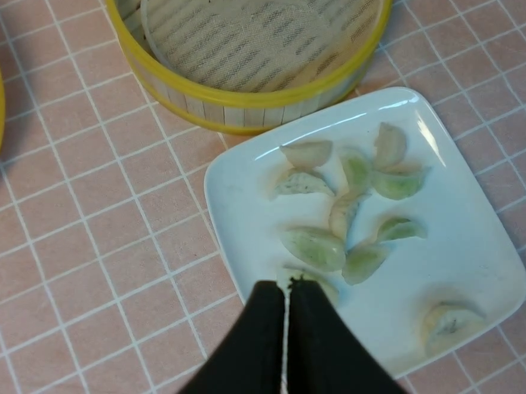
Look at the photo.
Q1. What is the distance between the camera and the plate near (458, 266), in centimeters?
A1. 48.1cm

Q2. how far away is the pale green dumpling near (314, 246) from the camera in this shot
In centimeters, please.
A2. 46.7cm

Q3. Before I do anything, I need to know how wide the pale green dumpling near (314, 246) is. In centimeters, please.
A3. 3.3cm

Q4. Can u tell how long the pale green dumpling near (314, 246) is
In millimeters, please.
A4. 57mm

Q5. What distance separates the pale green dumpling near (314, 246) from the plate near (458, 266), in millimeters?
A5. 131mm

